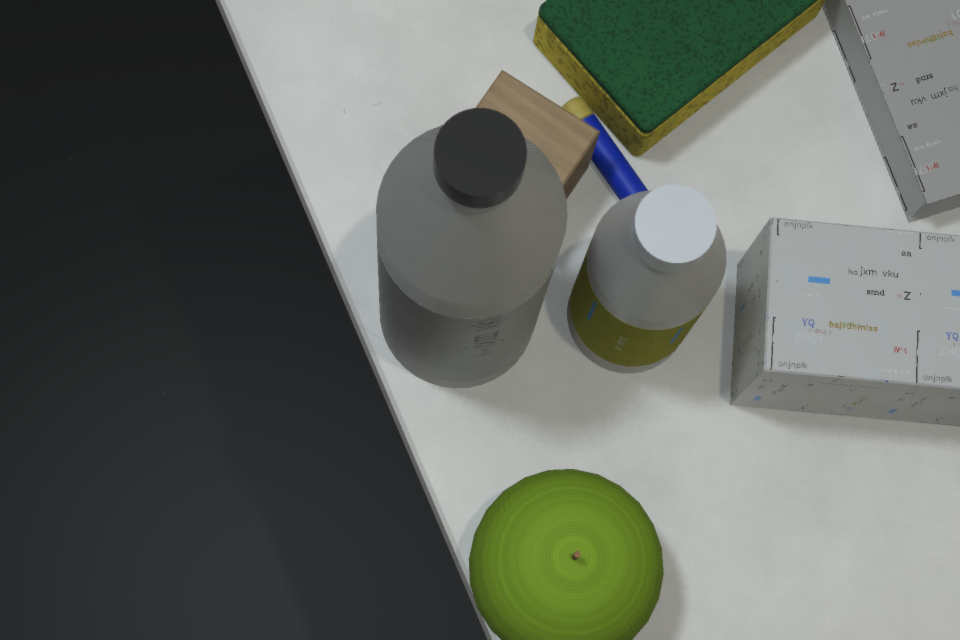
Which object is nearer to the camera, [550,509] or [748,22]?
[550,509]

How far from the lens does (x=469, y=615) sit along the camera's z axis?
157.7cm

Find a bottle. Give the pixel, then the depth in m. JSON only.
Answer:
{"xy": [466, 248], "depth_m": 0.591}

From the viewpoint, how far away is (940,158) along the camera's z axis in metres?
0.762

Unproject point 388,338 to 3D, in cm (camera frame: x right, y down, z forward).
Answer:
(-3.9, 0.8, 74.2)

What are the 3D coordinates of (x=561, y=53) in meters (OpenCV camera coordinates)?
(0.036, -0.118, 0.772)

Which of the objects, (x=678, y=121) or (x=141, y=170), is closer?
(x=678, y=121)

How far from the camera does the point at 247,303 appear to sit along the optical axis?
163.6 cm

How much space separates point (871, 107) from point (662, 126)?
0.102 meters

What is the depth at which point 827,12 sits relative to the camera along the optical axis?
2.645ft

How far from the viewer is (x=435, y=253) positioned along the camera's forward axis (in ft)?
1.960

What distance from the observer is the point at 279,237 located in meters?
1.653

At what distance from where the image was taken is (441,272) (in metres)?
0.603

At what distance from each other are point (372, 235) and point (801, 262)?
19.1 centimetres

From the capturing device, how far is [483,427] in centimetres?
75.3

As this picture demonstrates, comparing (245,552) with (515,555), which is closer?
(515,555)

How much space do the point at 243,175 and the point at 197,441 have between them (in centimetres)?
26.0

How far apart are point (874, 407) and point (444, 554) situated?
891 mm
